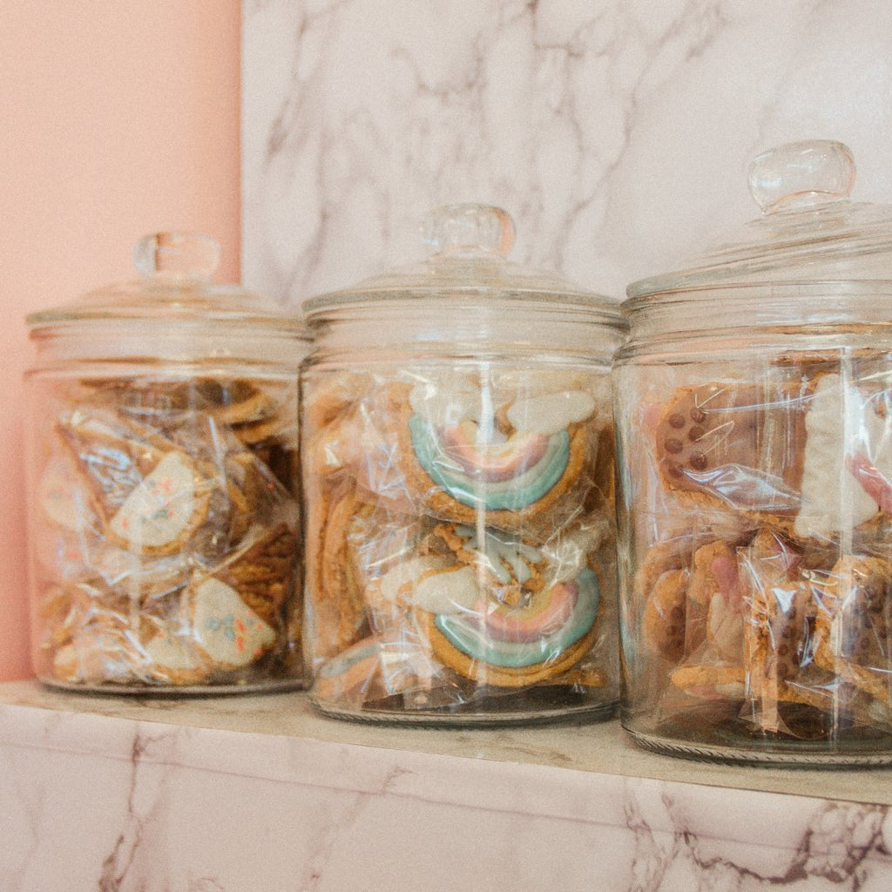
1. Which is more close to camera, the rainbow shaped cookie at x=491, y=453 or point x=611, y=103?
the rainbow shaped cookie at x=491, y=453
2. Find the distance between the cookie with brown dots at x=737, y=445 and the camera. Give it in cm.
71.6 centimeters
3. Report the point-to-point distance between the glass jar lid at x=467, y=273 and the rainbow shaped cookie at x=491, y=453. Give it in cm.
11.0 centimeters
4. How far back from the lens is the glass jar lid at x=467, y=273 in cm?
84.1 centimeters
